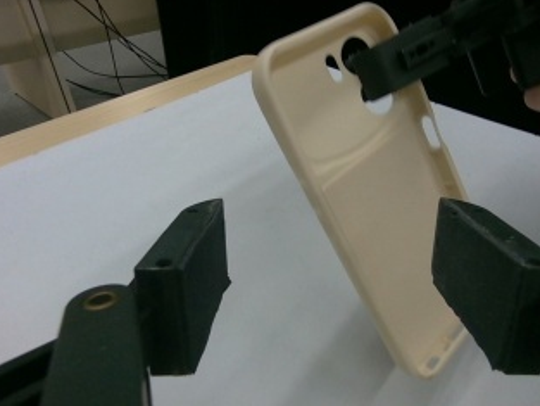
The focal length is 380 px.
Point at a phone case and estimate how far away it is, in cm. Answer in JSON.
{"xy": [364, 151], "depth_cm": 18.1}
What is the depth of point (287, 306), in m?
0.253
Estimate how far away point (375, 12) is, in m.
0.173
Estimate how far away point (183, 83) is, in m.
0.550
